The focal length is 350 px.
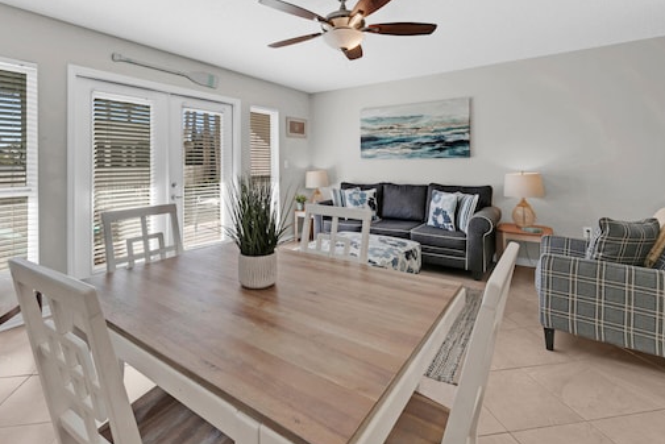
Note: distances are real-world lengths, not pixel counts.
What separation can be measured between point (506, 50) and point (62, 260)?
15.6 feet

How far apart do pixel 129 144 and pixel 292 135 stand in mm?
2541

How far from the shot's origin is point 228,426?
0.71 meters

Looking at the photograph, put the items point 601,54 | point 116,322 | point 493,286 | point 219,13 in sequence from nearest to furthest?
1. point 493,286
2. point 116,322
3. point 219,13
4. point 601,54

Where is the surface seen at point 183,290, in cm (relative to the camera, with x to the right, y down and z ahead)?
(-56, 26, 128)

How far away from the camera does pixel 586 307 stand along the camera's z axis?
7.20ft

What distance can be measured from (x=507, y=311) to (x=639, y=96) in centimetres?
267

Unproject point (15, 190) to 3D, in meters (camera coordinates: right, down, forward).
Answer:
(-2.45, -0.24, 2.52)

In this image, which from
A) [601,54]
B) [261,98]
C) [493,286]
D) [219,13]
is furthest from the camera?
[261,98]

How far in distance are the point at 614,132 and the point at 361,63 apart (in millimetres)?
2751

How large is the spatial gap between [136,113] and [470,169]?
12.8 feet

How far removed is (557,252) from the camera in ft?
9.50

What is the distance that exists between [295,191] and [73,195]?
305 centimetres

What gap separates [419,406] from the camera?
1.10m

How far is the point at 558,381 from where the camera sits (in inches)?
81.0

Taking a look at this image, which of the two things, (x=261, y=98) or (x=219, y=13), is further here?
(x=261, y=98)

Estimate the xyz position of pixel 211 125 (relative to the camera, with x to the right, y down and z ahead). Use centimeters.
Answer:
(-146, -115, 408)

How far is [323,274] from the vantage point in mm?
1503

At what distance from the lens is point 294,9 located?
6.76 feet

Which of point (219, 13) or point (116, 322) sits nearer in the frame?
point (116, 322)

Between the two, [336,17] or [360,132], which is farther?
[360,132]

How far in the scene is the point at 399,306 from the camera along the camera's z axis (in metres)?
1.18

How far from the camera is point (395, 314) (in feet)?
3.66
